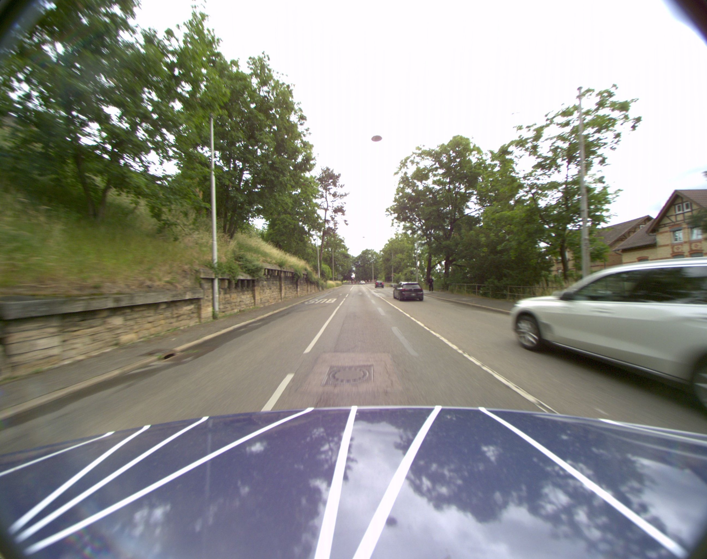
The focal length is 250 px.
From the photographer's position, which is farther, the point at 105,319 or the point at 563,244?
the point at 563,244

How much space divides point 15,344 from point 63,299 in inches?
42.0

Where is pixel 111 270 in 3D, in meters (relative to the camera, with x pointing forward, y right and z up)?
(6.31, -6.20, 0.29)

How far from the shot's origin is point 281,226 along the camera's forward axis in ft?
98.6

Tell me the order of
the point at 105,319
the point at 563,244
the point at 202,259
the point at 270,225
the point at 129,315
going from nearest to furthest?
the point at 105,319, the point at 129,315, the point at 202,259, the point at 563,244, the point at 270,225

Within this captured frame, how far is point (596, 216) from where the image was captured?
460 inches

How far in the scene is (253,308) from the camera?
548 inches

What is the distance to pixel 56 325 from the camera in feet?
15.7

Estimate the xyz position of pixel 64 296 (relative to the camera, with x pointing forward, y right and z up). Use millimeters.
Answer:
(4963, -5807, -290)

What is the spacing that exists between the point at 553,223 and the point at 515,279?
3.90m

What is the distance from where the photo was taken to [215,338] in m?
7.76

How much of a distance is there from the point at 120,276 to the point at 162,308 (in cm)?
145

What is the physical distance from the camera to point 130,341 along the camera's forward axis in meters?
6.35

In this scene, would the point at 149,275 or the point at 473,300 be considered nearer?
the point at 149,275

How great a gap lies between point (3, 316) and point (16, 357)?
735mm

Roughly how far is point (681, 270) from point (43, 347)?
143ft

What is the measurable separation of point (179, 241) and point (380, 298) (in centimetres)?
1725

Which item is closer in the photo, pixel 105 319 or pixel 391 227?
pixel 105 319

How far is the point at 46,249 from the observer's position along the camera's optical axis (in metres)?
5.67

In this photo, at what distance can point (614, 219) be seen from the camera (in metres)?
13.1

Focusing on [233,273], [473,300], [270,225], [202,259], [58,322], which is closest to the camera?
[58,322]

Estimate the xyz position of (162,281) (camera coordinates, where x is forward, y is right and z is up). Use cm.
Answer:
(777, -601, 2)

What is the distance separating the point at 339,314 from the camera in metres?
12.5
